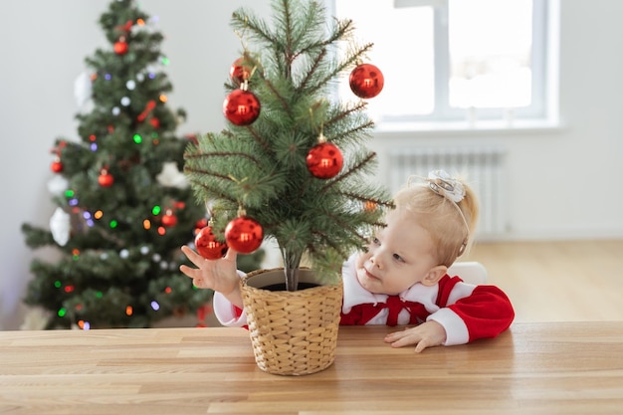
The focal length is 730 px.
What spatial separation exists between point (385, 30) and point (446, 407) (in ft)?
16.2

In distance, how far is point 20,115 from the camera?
3518 millimetres

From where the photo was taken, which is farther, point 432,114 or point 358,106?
point 432,114

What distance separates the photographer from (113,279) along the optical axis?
327 centimetres

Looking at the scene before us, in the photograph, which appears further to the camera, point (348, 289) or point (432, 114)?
point (432, 114)

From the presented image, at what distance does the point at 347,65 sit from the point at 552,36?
4.77m

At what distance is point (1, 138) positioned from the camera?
10.9ft

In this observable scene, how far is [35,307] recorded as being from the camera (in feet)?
11.1

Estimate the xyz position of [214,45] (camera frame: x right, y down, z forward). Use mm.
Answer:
(-689, -1152, 5164)

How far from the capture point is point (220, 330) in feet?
4.47

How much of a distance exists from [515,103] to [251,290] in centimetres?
497

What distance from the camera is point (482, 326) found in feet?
4.23

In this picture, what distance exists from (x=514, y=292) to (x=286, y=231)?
3457 millimetres

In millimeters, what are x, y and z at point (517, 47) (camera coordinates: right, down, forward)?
(1593, -1242, 5633)

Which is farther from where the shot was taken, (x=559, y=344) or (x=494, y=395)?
(x=559, y=344)

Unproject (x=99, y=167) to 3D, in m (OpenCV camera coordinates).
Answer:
(-0.95, -0.18, 3.23)

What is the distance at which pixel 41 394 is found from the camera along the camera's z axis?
3.64ft

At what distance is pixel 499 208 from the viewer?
17.9 feet

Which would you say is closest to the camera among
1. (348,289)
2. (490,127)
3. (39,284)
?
(348,289)

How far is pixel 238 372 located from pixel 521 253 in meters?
4.30

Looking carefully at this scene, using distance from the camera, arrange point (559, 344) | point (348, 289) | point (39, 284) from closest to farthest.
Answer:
point (559, 344), point (348, 289), point (39, 284)

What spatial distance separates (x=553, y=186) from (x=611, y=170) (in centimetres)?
43

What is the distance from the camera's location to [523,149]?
5.43 m
